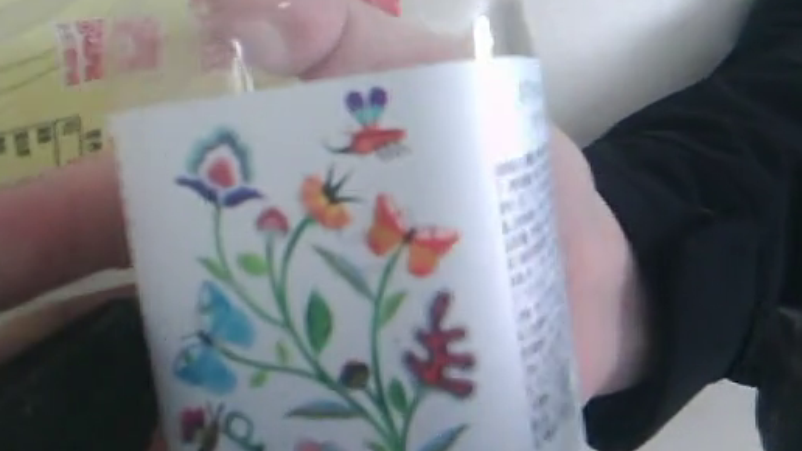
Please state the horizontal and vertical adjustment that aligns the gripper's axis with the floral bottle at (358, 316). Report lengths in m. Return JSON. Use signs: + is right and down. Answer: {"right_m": -0.01, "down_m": -0.02}
